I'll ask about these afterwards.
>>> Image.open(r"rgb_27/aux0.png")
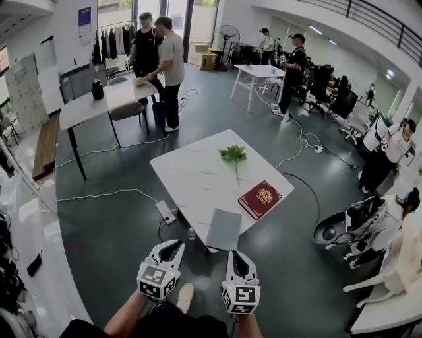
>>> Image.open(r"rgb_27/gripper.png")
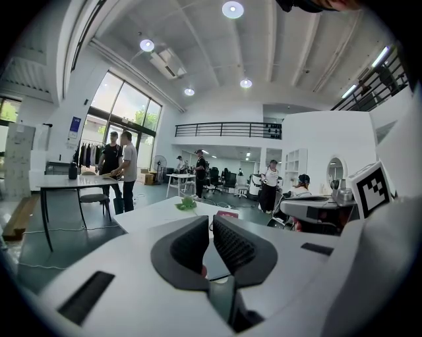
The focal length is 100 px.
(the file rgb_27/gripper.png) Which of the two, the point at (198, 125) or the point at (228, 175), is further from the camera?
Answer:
the point at (198, 125)
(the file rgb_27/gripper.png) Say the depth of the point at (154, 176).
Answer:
roughly 4.78 meters
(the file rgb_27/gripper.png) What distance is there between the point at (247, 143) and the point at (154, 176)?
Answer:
roughly 5.09 meters
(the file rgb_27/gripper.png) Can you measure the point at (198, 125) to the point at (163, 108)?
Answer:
roughly 2.40 meters
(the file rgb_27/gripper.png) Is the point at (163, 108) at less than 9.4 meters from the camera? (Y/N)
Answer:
Y
